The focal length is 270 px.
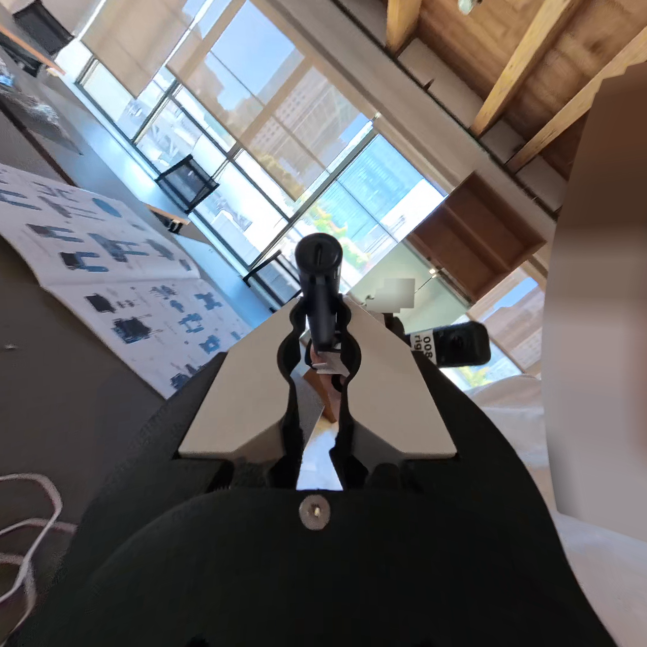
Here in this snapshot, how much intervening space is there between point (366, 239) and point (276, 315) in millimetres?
3520

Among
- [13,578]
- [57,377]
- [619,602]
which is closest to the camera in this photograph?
[13,578]

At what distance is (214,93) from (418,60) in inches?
98.55

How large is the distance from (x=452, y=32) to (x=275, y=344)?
12.486 feet

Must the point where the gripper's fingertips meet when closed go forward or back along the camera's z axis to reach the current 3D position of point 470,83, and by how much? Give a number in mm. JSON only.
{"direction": "forward", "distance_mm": 2590}

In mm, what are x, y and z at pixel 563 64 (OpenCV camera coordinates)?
(1789, -1925, 2020)

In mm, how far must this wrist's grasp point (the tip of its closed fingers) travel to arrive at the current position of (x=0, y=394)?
219

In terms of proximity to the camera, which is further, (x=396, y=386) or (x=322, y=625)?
(x=396, y=386)

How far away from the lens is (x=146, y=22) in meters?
3.495

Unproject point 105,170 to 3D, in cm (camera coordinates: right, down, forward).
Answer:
(-46.3, -32.6, 57.6)

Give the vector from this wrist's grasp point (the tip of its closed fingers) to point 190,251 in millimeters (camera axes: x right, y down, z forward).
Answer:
(-844, -443, 1572)

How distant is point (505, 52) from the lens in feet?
7.430

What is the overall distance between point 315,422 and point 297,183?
3617 mm

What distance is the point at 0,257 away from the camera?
9.70 inches

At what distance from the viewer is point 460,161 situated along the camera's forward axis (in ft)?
9.176

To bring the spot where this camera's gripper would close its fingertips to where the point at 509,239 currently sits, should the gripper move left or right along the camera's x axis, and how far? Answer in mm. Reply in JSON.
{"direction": "right", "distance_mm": 1872}

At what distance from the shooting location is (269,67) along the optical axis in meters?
3.355

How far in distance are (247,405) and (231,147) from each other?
4398 mm

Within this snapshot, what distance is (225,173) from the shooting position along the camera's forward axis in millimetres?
3661

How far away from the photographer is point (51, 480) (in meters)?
0.165

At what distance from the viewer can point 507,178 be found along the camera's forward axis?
2.507m

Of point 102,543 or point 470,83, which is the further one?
point 470,83

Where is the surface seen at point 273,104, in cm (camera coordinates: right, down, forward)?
(-63.3, -274.4, 340.9)

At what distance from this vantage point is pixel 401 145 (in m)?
3.091

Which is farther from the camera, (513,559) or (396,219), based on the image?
(396,219)

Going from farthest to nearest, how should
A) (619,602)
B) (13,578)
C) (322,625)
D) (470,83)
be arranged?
(470,83), (619,602), (13,578), (322,625)

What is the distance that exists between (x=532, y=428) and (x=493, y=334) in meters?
3.470
